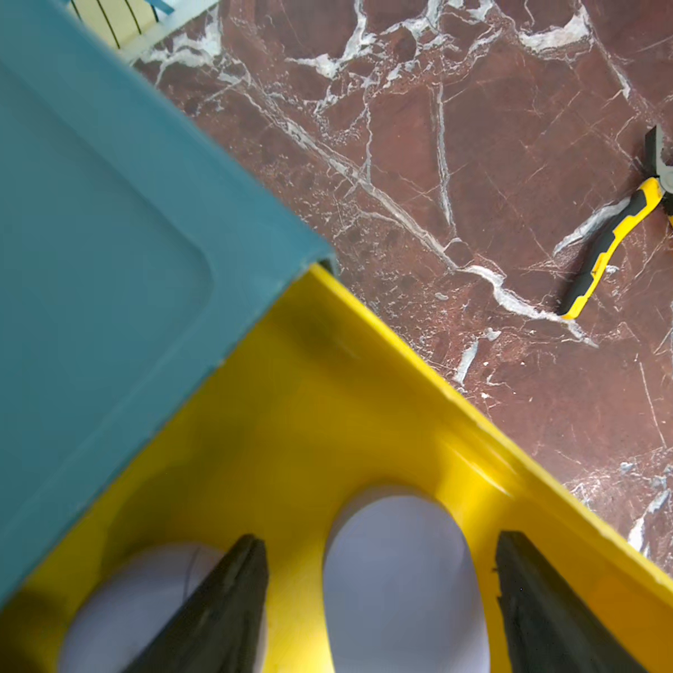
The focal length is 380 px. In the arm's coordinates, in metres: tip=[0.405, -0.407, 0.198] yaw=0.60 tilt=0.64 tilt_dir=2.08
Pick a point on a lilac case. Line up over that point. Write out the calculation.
Lilac case: at (402, 582)
Going straight down, the gripper lands at: (380, 548)
Offset right in the image ≈ 0.005 m
Offset up in the image ≈ -0.006 m
Image right, in the arm's axes = (cos(yaw), sin(yaw)) = (cos(0.60), sin(0.60)) = (0.825, 0.565)
Image up, in the arm's axes = (-sin(yaw), cos(yaw)) = (-0.565, 0.825)
Move = offset right * image right + offset up * image up = 0.005 * (0.825, 0.565) + (-0.006) * (-0.565, 0.825) = (0.008, -0.002) m
Target = tip + move = (0.405, -0.407) + (0.008, -0.002) = (0.413, -0.409) m
Length of the move = sqrt(0.008^2 + (-0.002)^2) = 0.008 m
Lined up already (within 0.02 m)? 0.008 < 0.02, so yes
